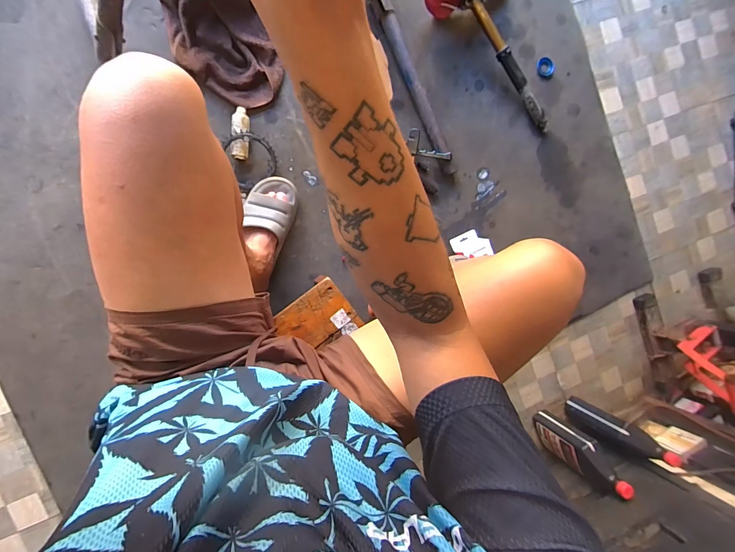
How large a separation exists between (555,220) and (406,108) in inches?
20.69

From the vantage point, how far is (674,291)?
3.410 feet

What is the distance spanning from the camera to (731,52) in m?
1.028

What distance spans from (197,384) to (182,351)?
5.4 cm

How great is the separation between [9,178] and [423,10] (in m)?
1.081

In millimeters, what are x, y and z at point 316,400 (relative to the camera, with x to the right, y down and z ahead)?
(-64, 155, 417)

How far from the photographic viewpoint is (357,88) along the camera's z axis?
186mm

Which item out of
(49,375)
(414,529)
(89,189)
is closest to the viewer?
(414,529)

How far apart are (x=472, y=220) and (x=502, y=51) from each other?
43.9 cm

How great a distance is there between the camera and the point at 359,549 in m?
0.222

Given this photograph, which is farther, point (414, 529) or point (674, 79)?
point (674, 79)

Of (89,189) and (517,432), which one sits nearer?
(517,432)

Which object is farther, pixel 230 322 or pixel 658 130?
pixel 658 130

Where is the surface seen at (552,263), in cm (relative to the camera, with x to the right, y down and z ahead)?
(20.1, -1.3, 36.4)

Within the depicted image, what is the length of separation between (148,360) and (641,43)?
1486 millimetres

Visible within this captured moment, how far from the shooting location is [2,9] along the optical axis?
2.426 ft

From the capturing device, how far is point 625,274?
1004 mm

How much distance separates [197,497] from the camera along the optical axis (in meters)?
0.219

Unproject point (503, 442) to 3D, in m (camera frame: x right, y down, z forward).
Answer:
(0.094, 0.114, 0.231)

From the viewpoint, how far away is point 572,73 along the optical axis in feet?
3.138

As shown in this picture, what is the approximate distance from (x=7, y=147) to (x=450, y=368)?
1059mm

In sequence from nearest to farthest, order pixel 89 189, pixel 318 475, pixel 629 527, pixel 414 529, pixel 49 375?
pixel 414 529 < pixel 318 475 < pixel 89 189 < pixel 629 527 < pixel 49 375

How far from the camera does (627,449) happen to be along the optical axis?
2.761ft
